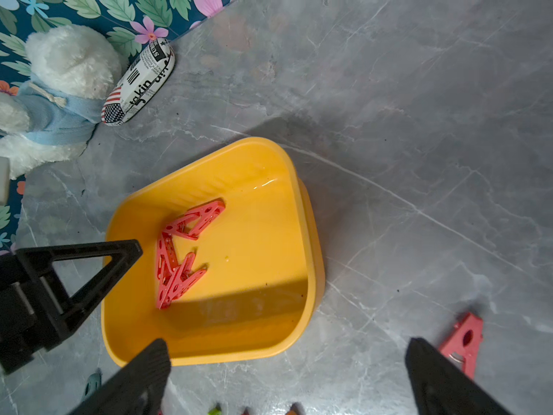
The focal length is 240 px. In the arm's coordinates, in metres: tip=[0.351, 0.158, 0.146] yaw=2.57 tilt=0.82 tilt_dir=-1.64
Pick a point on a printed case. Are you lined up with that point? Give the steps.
Printed case: pixel (139, 85)
Spot straight below the gripper: (353, 311)
Error right in the picture ≈ -0.291 m
Error up in the picture ≈ 0.287 m
Picture right, in the arm's axes = (cos(yaw), sin(yaw)) = (cos(2.57), sin(2.57)) = (-0.841, 0.541)
Picture up, in the arm's axes = (-sin(yaw), cos(yaw)) = (-0.541, -0.841)
Move = error right × picture right + error up × picture up = -0.291 × (-0.841, 0.541) + 0.287 × (-0.541, -0.841) = (0.089, -0.399) m
New position = tip + move = (0.351, 0.158) + (0.089, -0.399) = (0.440, -0.241) m
Length of the move = √(0.089² + (-0.399)²) = 0.409 m
Lined up (within 0.02 m)? 0.409 ≥ 0.02, so no
